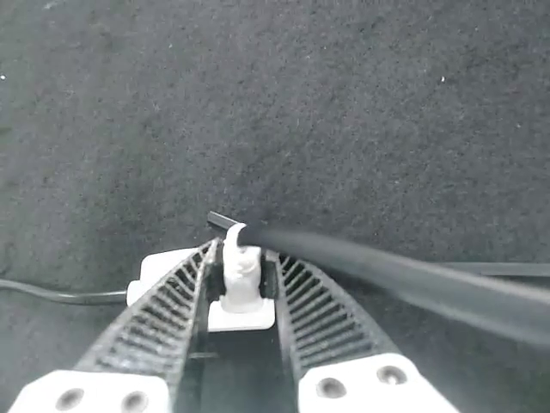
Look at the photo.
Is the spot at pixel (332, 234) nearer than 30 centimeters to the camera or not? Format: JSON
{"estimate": true}
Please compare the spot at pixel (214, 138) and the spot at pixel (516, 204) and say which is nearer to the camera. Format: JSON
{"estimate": "spot at pixel (516, 204)"}
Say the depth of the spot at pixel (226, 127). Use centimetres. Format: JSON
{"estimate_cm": 18.1}
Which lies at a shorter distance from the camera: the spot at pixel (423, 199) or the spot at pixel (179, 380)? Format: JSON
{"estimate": "spot at pixel (179, 380)"}
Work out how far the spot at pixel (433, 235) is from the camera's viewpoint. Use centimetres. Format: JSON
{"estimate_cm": 14.5}
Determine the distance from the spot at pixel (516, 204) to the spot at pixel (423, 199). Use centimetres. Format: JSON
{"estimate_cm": 3.1}
